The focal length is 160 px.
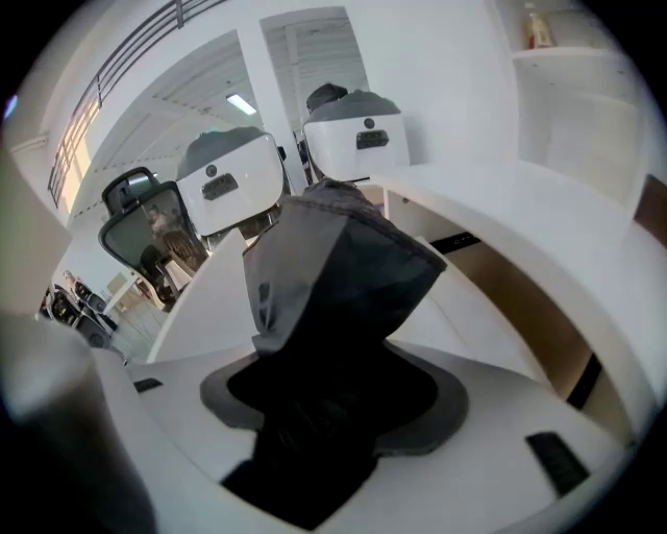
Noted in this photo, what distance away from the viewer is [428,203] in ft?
0.357

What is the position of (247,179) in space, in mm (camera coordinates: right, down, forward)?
(-378, -362, 584)

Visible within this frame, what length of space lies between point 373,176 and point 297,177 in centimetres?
134.6

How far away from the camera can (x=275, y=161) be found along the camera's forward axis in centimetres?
65.8

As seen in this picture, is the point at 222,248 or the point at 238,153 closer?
the point at 222,248

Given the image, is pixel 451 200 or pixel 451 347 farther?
pixel 451 347

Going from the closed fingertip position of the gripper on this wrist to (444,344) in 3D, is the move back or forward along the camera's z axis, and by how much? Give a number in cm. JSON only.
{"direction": "forward", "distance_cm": 8.1}

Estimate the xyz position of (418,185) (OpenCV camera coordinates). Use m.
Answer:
(0.073, -0.069, 0.120)

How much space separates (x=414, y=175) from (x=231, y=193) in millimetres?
721

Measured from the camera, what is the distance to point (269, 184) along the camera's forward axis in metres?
0.645

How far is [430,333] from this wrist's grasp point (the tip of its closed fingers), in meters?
0.193

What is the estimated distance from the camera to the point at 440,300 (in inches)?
8.84

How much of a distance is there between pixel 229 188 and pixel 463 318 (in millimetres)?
843

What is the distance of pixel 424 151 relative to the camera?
0.731m

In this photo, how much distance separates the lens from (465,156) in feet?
1.612

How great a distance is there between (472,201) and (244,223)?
78.2cm

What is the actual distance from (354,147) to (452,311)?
2.487ft

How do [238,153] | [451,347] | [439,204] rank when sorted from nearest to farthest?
[439,204]
[451,347]
[238,153]

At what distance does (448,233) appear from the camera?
0.289 metres

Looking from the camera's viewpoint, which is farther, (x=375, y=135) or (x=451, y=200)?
(x=375, y=135)

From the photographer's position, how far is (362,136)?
606 mm

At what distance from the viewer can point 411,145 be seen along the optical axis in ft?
2.695

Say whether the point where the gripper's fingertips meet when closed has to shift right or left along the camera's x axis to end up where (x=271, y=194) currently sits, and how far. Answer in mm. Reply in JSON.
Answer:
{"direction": "left", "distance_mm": 283}

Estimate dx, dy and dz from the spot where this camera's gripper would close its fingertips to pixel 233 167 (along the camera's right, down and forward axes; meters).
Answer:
(-0.414, -0.455, 0.424)

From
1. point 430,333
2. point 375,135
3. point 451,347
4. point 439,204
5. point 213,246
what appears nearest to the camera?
point 439,204

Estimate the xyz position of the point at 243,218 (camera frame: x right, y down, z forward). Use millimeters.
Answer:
(-417, -205, 645)

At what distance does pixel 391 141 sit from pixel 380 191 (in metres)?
0.426
